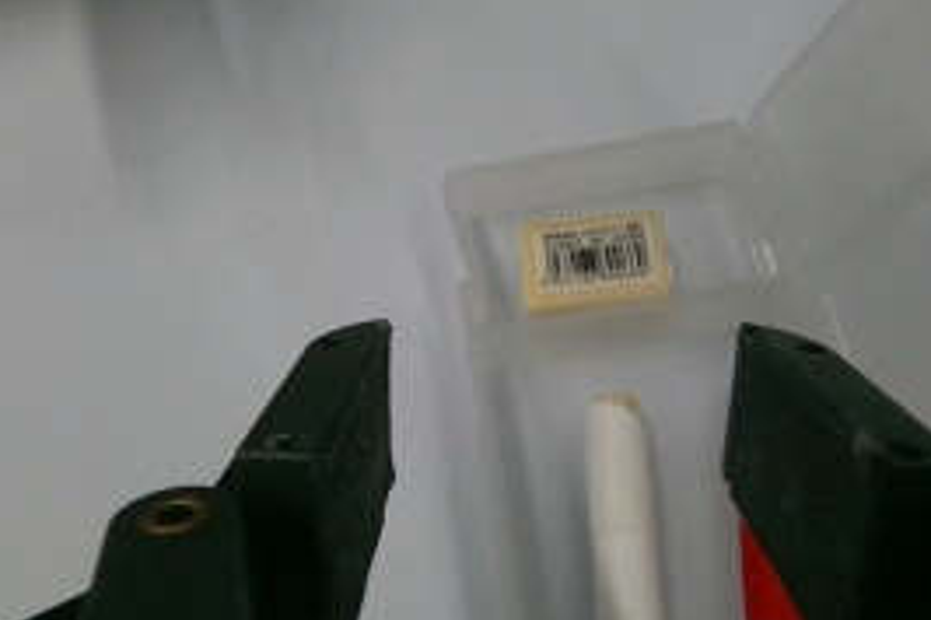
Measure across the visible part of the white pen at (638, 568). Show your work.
True span ≈ 1.2 cm
Edges: (598, 572), (661, 567)
Apparent span = √((661 - 598)² + (572 - 567)²) = 63 px
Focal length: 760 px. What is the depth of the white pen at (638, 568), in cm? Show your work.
Depth = focal length × true span / apparent span = 760 × 1.2 / 63 = 14.5 cm
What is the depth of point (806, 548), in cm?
8.1
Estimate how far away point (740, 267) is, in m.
0.181
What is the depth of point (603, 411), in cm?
15.7
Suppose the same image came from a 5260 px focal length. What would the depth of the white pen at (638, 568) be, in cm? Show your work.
Depth = focal length × true span / apparent span = 5260 × 1.2 / 63 = 100.2 cm
